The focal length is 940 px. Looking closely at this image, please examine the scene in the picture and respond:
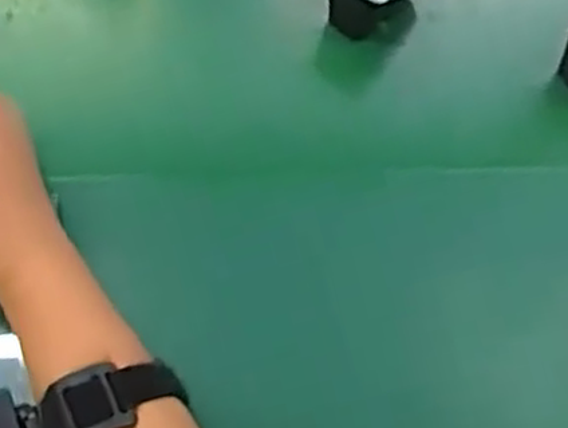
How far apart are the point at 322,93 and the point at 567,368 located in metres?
0.265

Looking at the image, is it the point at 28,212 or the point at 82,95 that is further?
the point at 82,95

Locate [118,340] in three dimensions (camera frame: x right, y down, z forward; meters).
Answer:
(-0.082, 0.063, 0.464)

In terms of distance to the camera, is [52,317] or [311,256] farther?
[311,256]

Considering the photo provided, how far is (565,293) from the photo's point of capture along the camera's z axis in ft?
2.271

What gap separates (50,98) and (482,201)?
0.331 metres

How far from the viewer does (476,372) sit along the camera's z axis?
0.701 meters

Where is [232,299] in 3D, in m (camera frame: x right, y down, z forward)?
(-0.040, 0.066, 0.726)

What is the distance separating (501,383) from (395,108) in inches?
8.46

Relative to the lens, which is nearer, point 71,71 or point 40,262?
point 40,262

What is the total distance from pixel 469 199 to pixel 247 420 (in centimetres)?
23.3

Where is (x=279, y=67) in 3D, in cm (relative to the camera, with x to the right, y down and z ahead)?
(-0.4, -11.1, 72.4)

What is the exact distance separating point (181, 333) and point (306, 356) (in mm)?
97

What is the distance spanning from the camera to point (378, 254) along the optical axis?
0.723 metres

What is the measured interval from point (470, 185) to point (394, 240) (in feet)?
0.225

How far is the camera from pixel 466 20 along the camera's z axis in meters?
0.713

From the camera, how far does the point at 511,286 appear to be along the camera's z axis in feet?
2.310

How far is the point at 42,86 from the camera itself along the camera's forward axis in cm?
69.7

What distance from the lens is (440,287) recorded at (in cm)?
71.5

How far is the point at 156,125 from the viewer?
2.366 ft

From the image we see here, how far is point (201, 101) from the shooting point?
723 mm
